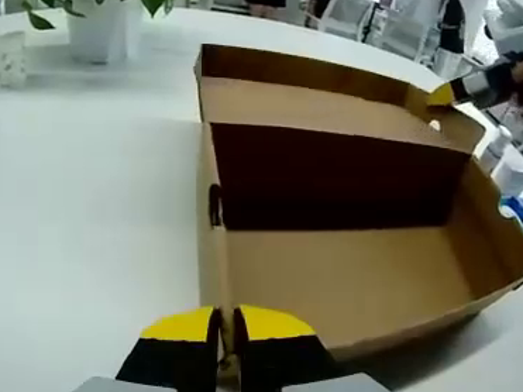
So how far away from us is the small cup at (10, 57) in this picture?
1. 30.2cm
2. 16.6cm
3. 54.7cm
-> 1.
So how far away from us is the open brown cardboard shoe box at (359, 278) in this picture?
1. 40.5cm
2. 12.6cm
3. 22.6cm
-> 3.
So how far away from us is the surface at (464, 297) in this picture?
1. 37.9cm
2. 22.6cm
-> 2.
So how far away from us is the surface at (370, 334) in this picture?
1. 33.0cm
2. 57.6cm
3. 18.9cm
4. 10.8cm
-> 3.
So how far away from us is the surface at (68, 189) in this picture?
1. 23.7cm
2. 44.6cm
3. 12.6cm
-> 1.
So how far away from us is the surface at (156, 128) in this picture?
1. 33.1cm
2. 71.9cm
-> 1.
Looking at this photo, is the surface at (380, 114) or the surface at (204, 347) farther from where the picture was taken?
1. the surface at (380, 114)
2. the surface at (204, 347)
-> 1.
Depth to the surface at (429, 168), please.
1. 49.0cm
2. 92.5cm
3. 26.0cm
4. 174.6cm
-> 3.
